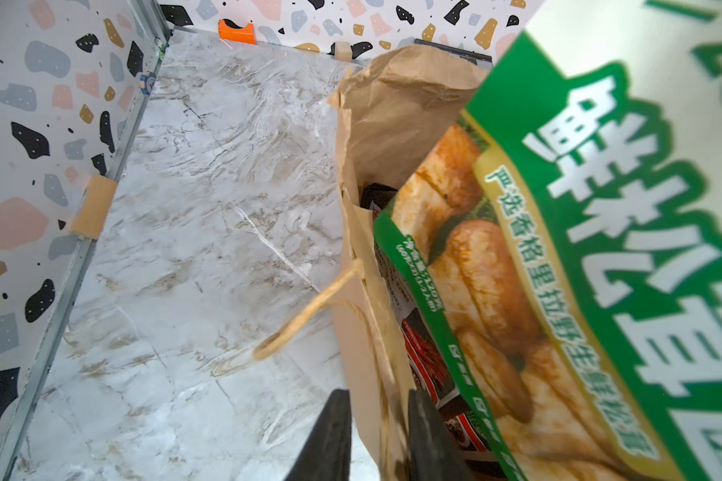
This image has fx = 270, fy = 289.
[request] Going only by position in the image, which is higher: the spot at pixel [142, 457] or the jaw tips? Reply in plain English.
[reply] In the image, the jaw tips appear higher than the spot at pixel [142, 457].
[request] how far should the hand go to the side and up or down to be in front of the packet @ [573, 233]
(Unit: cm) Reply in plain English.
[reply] For the TCP to aim directly at the packet @ [573, 233], the required in-plane correction is 4.9cm right and 6.0cm up.
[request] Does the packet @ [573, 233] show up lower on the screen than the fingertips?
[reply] No.
